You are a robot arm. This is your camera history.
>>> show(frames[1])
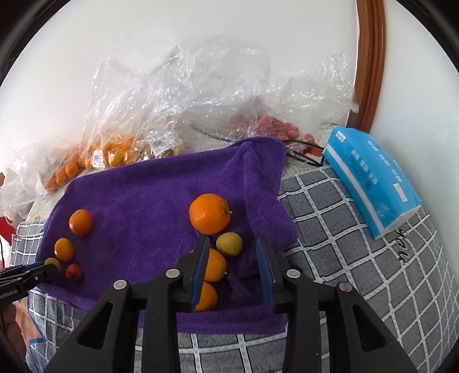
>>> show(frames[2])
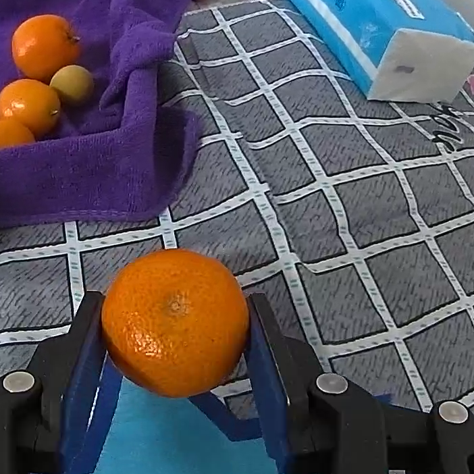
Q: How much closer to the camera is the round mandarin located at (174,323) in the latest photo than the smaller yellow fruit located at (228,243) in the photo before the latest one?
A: 0.062 meters
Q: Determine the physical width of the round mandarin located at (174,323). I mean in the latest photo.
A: About 0.038 meters
